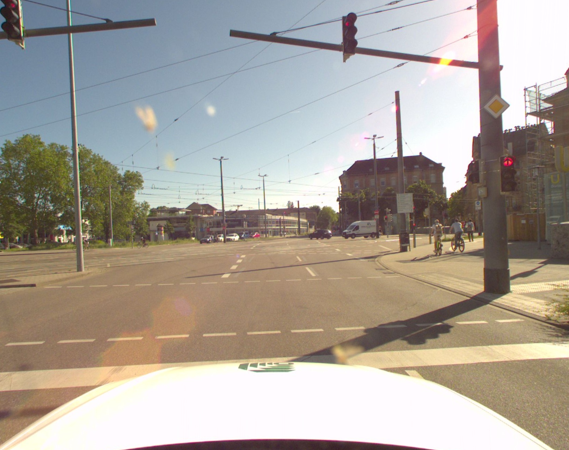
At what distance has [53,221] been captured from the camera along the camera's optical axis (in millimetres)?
65376

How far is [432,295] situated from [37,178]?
6177 cm

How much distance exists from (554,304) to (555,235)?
10333 mm

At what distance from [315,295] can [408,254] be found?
1287cm

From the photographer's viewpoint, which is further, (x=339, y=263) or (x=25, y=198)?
(x=25, y=198)

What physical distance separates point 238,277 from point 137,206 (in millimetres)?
70614

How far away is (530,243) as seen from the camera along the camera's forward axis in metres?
22.5

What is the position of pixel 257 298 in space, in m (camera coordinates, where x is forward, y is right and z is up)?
(7.95, -0.66, -1.73)

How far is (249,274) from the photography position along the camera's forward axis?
1291 cm

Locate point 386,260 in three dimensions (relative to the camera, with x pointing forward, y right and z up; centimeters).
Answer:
(1753, 512, -179)

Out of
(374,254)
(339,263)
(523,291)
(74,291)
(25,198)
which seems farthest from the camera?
(25,198)

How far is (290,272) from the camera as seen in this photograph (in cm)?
1339

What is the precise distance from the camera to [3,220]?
1930 inches

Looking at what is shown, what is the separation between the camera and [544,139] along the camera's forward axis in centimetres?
2889

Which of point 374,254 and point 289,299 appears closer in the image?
point 289,299

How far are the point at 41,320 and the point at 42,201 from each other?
74.8 meters

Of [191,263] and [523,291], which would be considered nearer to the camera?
[523,291]

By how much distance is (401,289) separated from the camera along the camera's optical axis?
9.20 m

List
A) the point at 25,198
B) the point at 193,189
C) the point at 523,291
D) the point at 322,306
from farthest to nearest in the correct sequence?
the point at 25,198, the point at 193,189, the point at 523,291, the point at 322,306

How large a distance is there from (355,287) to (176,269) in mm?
8727

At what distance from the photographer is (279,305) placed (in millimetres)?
7232

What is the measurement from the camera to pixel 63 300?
25.7 feet

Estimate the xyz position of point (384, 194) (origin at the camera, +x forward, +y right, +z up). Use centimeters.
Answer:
(8178, 2335, 696)
